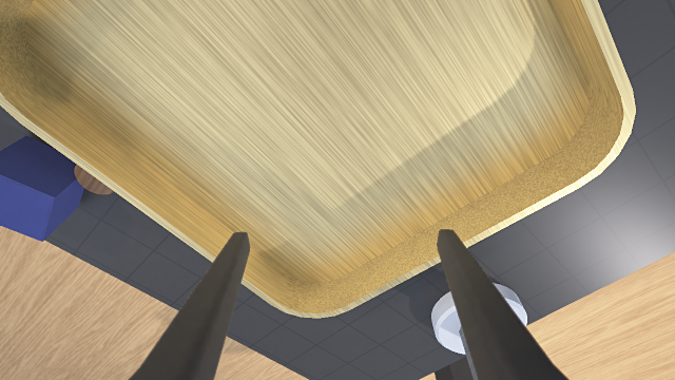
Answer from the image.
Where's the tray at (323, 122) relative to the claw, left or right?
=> Left.
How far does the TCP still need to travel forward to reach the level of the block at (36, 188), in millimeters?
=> ~113 mm.
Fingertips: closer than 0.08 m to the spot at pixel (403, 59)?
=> No.
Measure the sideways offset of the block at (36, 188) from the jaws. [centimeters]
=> 20.3 cm left.
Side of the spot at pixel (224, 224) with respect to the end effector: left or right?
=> Left.
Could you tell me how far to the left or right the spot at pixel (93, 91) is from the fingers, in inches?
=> 6.7 in left.
